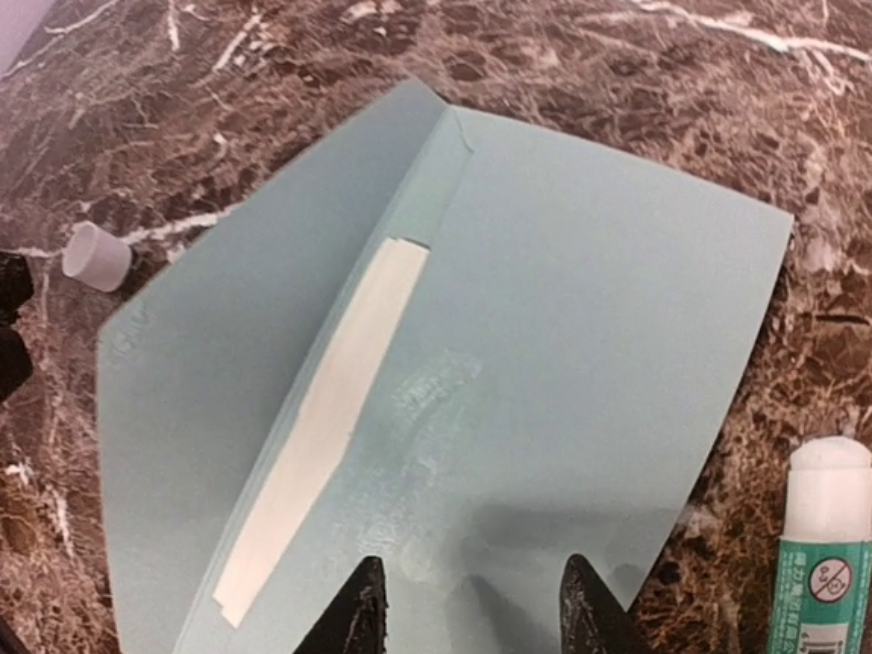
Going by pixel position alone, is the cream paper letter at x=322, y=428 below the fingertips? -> no
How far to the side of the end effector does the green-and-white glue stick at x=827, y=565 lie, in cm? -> 7.4cm to the right
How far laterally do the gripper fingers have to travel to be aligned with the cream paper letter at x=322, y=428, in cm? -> 4.2cm to the left
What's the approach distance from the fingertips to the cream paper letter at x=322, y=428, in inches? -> 1.9in
